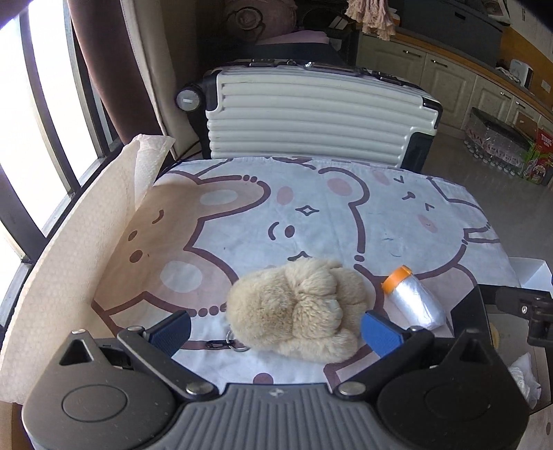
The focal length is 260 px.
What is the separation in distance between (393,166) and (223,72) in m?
0.41

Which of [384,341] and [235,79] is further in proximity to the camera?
[235,79]

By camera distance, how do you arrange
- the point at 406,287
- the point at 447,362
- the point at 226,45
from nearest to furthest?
the point at 447,362, the point at 406,287, the point at 226,45

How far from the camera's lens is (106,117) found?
0.42 metres

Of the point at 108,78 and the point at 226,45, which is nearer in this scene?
the point at 108,78

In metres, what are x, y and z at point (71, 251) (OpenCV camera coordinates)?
(-0.229, -0.002, 0.223)

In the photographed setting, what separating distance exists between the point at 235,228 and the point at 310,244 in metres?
0.12

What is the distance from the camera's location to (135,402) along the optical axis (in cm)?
5.0

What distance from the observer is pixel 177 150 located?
0.51m

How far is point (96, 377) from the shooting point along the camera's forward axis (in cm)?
5.5

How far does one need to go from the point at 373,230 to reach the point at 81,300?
44.0 cm

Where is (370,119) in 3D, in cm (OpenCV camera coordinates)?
(18.6, -26.0, 43.2)

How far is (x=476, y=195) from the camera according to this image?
0.79 meters

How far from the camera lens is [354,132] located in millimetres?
459

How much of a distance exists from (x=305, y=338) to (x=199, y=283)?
162mm

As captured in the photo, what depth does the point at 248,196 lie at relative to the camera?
0.44 metres

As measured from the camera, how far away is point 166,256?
0.35 metres
